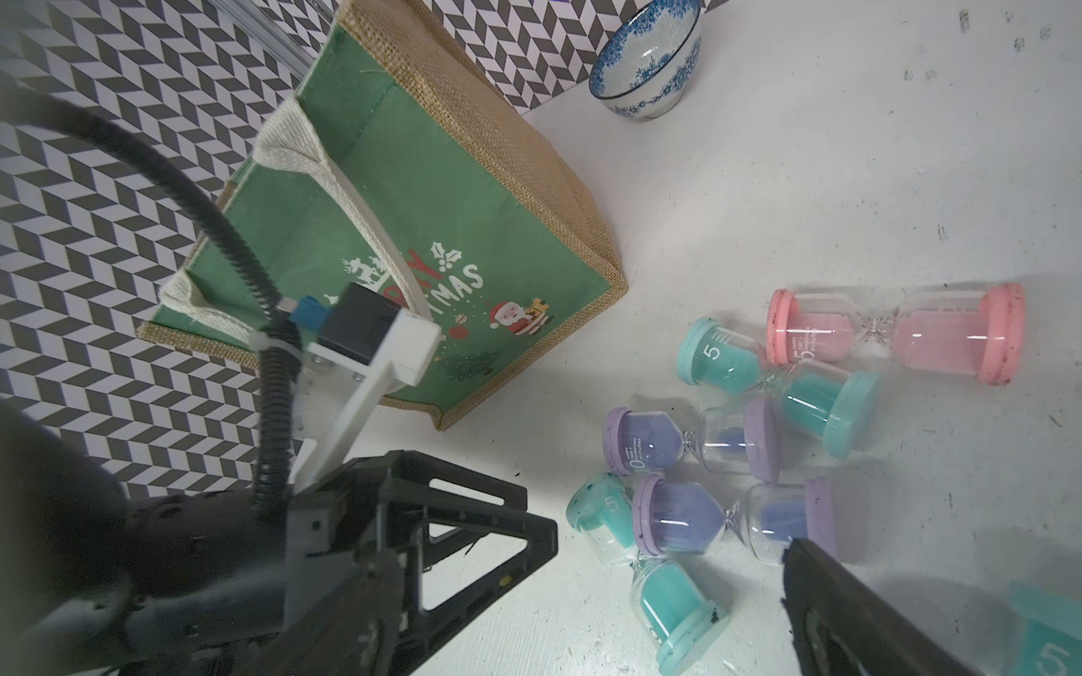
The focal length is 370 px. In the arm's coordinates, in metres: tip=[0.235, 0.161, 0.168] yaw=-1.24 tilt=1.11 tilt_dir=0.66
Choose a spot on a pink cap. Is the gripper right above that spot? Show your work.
Pink cap: pixel (1005, 299)
Going straight down, the gripper lands at: (730, 586)
Error right in the image ≈ 0.147 m
Error up in the image ≈ 0.100 m
Image right, in the arm's axes = (cos(yaw), sin(yaw)) = (cos(-1.24), sin(-1.24)) = (0.325, -0.946)
Image up, in the arm's axes = (-sin(yaw), cos(yaw)) = (0.946, 0.325)
Move = error right × image right + error up × image up = 0.147 × (0.325, -0.946) + 0.100 × (0.946, 0.325) = (0.142, -0.107) m
New position = tip + move = (0.235, 0.161) + (0.142, -0.107) = (0.377, 0.054) m
Length of the move = √(0.142² + (-0.107)²) = 0.178 m
Lined up (within 0.02 m)? 0.178 ≥ 0.02, so no
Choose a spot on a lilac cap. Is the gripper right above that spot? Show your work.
Lilac cap: pixel (761, 426)
Going straight down, the gripper lands at: (730, 586)
Error right in the image ≈ 0.038 m
Error up in the image ≈ 0.068 m
Image right, in the arm's axes = (cos(yaw), sin(yaw)) = (cos(-1.24), sin(-1.24)) = (0.325, -0.946)
Image up, in the arm's axes = (-sin(yaw), cos(yaw)) = (0.946, 0.325)
Move = error right × image right + error up × image up = 0.038 × (0.325, -0.946) + 0.068 × (0.946, 0.325) = (0.077, -0.014) m
New position = tip + move = (0.235, 0.161) + (0.077, -0.014) = (0.312, 0.147) m
Length of the move = √(0.077² + (-0.014)²) = 0.078 m
Lined up (within 0.02 m)? 0.078 ≥ 0.02, so no
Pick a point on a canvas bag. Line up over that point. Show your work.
Canvas bag: pixel (486, 212)
Going straight down, the gripper lands at: (730, 586)
Error right in the image ≈ -0.084 m
Error up in the image ≈ 0.203 m
Image right, in the arm's axes = (cos(yaw), sin(yaw)) = (cos(-1.24), sin(-1.24)) = (0.325, -0.946)
Image up, in the arm's axes = (-sin(yaw), cos(yaw)) = (0.946, 0.325)
Move = error right × image right + error up × image up = -0.084 × (0.325, -0.946) + 0.203 × (0.946, 0.325) = (0.165, 0.145) m
New position = tip + move = (0.235, 0.161) + (0.165, 0.145) = (0.400, 0.306) m
Length of the move = √(0.165² + 0.145²) = 0.220 m
Lined up already (within 0.02 m)? 0.220 ≥ 0.02, so no
